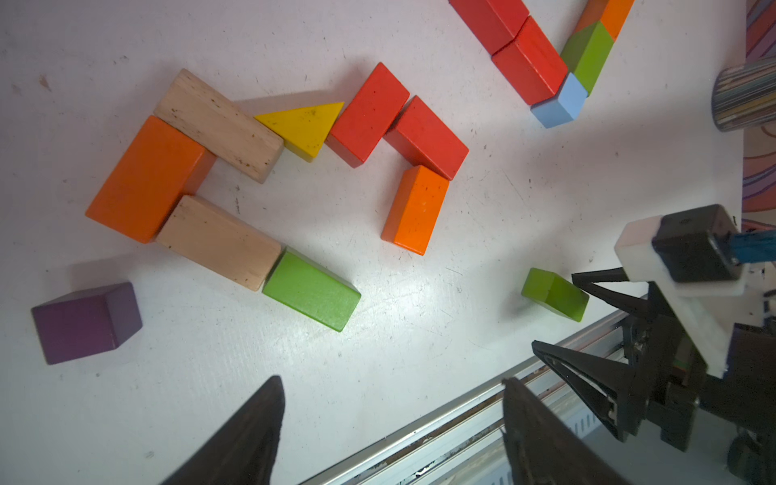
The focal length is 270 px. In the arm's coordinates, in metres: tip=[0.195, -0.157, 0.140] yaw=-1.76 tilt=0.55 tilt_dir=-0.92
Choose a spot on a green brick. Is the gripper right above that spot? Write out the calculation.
Green brick: at (312, 289)
Spot straight below the gripper: (334, 306)
Gap right in the picture ~ -0.015 m
Gap up in the picture ~ 0.012 m
Picture right, in the arm's axes = (cos(yaw), sin(yaw)) = (cos(-1.76), sin(-1.76)) = (-0.188, -0.982)
Picture up, in the arm's axes = (-sin(yaw), cos(yaw)) = (0.982, -0.188)
Move = gap right * picture right + gap up * picture up = -0.015 * (-0.188, -0.982) + 0.012 * (0.982, -0.188) = (0.015, 0.012) m
Goal = tip + move = (0.195, -0.157) + (0.015, 0.012) = (0.210, -0.145) m
Distance to move = sqrt(0.015**2 + 0.012**2) = 0.019 m
Lined up (within 0.02 m)? 0.019 < 0.02, so yes
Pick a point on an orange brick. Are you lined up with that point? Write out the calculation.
Orange brick: at (415, 209)
Spot straight below the gripper: (334, 306)
Gap right in the picture ~ 0.061 m
Gap up in the picture ~ 0.063 m
Picture right, in the arm's axes = (cos(yaw), sin(yaw)) = (cos(-1.76), sin(-1.76)) = (-0.188, -0.982)
Picture up, in the arm's axes = (-sin(yaw), cos(yaw)) = (0.982, -0.188)
Move = gap right * picture right + gap up * picture up = 0.061 * (-0.188, -0.982) + 0.063 * (0.982, -0.188) = (0.050, -0.072) m
Goal = tip + move = (0.195, -0.157) + (0.050, -0.072) = (0.245, -0.229) m
Distance to move = sqrt(0.050**2 + (-0.072)**2) = 0.088 m
Lined up (within 0.02 m)? 0.088 >= 0.02, so no
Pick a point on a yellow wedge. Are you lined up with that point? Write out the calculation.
Yellow wedge: at (304, 127)
Spot straight below the gripper: (334, 306)
Gap right in the picture ~ -0.017 m
Gap up in the picture ~ 0.110 m
Picture right, in the arm's axes = (cos(yaw), sin(yaw)) = (cos(-1.76), sin(-1.76)) = (-0.188, -0.982)
Picture up, in the arm's axes = (-sin(yaw), cos(yaw)) = (0.982, -0.188)
Move = gap right * picture right + gap up * picture up = -0.017 * (-0.188, -0.982) + 0.110 * (0.982, -0.188) = (0.111, -0.004) m
Goal = tip + move = (0.195, -0.157) + (0.111, -0.004) = (0.306, -0.161) m
Distance to move = sqrt(0.111**2 + (-0.004)**2) = 0.111 m
Lined up (within 0.02 m)? 0.111 >= 0.02, so no
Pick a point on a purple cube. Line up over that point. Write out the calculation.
Purple cube: at (83, 321)
Spot straight below the gripper: (334, 306)
Gap right in the picture ~ -0.130 m
Gap up in the picture ~ 0.008 m (as if seen from straight overhead; perspective puts the point's pixel below the landing spot)
Picture right, in the arm's axes = (cos(yaw), sin(yaw)) = (cos(-1.76), sin(-1.76)) = (-0.188, -0.982)
Picture up, in the arm's axes = (-sin(yaw), cos(yaw)) = (0.982, -0.188)
Move = gap right * picture right + gap up * picture up = -0.130 * (-0.188, -0.982) + 0.008 * (0.982, -0.188) = (0.032, 0.126) m
Goal = tip + move = (0.195, -0.157) + (0.032, 0.126) = (0.227, -0.031) m
Distance to move = sqrt(0.032**2 + 0.126**2) = 0.130 m
Lined up before moving (within 0.02 m)? 0.130 >= 0.02, so no
